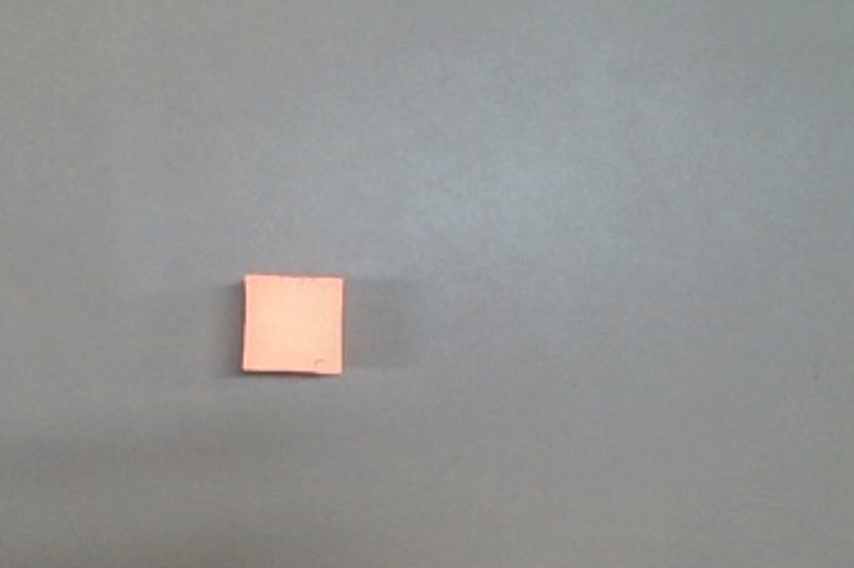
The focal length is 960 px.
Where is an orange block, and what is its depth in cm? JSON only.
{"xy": [289, 311], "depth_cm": 60.0}
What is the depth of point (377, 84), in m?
0.628
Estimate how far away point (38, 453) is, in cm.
66.3
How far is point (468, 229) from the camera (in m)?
0.641
